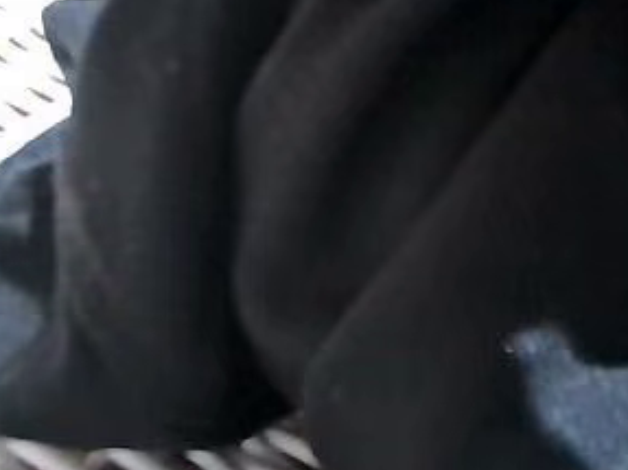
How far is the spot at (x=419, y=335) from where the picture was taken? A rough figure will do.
Close to 0.07 m.

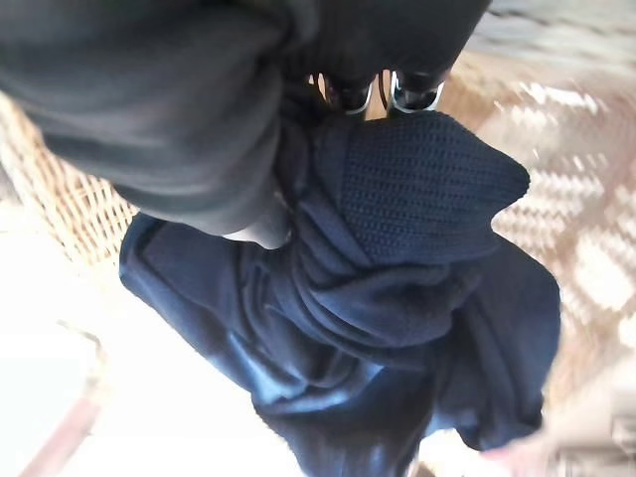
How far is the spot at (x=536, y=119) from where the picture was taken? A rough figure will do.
Close to 0.22 m.

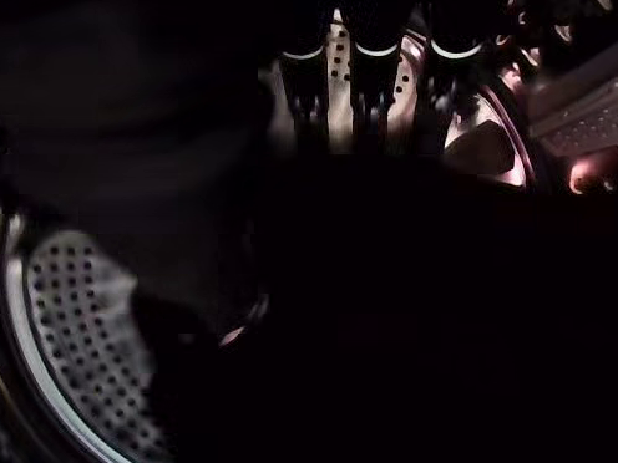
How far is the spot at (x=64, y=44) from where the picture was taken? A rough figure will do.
Close to 0.06 m.

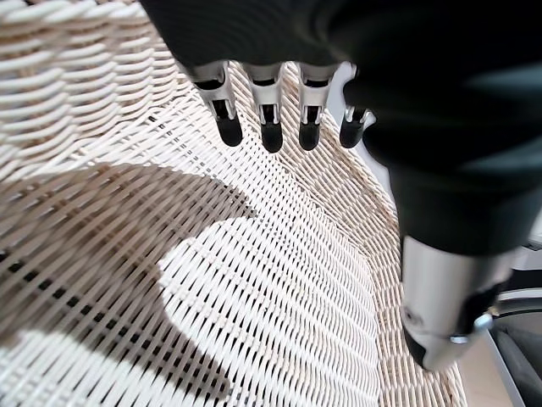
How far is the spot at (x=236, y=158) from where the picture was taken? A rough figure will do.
Close to 0.21 m.

